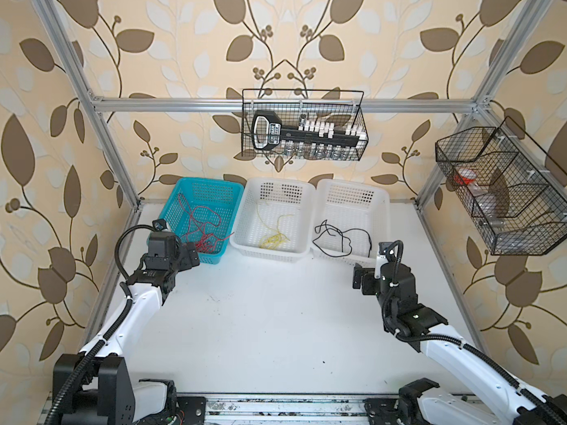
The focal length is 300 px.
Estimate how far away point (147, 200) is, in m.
1.262
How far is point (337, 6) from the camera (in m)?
0.749
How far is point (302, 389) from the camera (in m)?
0.790
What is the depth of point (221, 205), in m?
1.201
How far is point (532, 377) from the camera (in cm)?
75.1
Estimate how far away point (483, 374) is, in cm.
47.5
